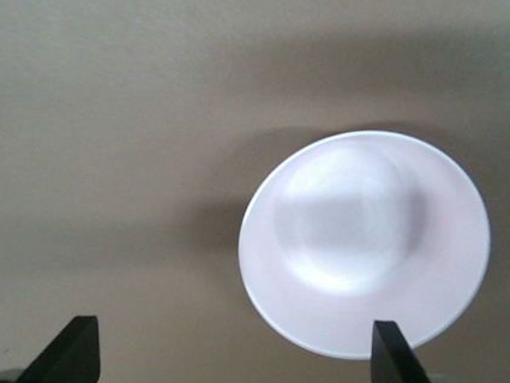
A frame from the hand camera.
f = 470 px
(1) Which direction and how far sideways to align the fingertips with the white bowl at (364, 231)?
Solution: Right by 6.6 cm
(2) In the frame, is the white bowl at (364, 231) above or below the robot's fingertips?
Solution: Above
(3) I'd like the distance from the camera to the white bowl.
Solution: 26.2 cm
